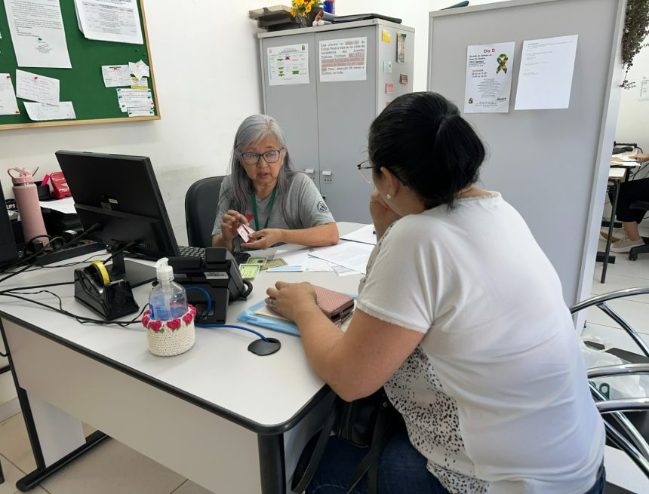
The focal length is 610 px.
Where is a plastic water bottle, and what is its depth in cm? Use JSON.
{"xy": [29, 205], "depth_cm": 207.2}
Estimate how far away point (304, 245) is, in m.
2.102
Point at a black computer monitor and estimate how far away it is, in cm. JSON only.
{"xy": [120, 202], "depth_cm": 167.4}
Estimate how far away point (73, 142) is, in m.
2.461
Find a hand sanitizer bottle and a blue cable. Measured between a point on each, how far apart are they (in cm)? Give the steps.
Hand sanitizer bottle: at (167, 295), depth ≈ 136.4 cm
Blue cable: at (221, 325), depth ≈ 148.9 cm
Gap across the image ≈ 13.1 cm
Depth gap = 148.9 - 136.4 = 12.5 cm
Total distance = sqrt(gap across the image^2 + depth gap^2) = sqrt(13.1^2 + 12.5^2) = 18.1 cm
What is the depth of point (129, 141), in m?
2.688
